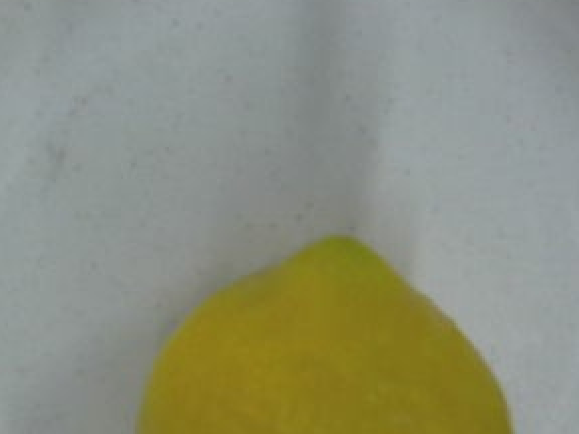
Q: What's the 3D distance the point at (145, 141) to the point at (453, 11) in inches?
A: Approximately 2.3in.
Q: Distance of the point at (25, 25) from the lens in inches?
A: Approximately 6.1in.
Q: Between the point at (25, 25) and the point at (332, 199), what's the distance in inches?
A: Approximately 2.4in.
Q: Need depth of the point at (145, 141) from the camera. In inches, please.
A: Approximately 6.4in.
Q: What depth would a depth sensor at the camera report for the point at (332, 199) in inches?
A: Approximately 6.7in.
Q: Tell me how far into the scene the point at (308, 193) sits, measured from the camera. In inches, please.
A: Approximately 6.6in.
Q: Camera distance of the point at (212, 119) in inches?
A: Approximately 6.4in.
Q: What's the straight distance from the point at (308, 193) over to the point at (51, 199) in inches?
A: Approximately 1.8in.
